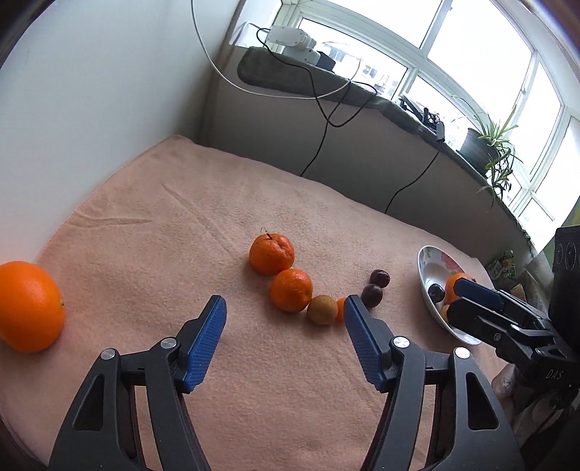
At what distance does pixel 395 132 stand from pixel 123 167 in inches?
20.40

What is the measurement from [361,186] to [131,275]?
19.58 inches

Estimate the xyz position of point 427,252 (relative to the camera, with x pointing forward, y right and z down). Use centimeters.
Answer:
(30.0, 22.4, 1.8)

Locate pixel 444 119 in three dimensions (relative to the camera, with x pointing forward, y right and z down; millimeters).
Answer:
(951, 973, -741)

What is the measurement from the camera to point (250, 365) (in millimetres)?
141

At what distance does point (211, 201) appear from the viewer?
0.817 feet

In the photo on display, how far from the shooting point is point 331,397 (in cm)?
13.8

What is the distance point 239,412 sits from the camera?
4.44 inches

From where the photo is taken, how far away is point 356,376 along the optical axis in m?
0.157

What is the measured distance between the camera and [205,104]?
0.409 m

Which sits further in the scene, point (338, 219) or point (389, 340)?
point (338, 219)

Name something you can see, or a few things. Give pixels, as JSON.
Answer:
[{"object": "lone orange", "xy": [29, 306]}, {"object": "potted plant", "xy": [486, 145]}, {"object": "window", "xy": [471, 47]}]

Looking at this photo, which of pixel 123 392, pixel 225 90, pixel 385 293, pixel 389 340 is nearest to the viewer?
pixel 123 392

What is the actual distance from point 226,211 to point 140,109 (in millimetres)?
186

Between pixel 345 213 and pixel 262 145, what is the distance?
258 mm

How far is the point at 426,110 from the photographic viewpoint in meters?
0.431

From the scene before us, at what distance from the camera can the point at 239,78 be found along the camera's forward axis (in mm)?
364

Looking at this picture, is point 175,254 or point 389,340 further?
point 175,254
